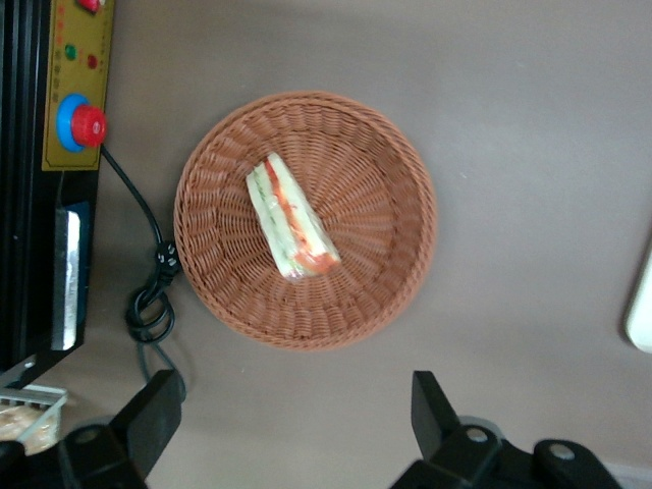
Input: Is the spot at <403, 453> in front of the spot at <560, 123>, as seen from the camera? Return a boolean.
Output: False
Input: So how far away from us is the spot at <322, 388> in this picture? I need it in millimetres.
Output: 546
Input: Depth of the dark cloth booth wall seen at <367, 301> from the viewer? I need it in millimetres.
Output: Not in frame.
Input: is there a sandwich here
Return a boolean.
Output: True
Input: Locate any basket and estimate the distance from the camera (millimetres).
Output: <396, 255>, 481 mm
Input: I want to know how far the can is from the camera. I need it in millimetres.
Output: Not in the image.
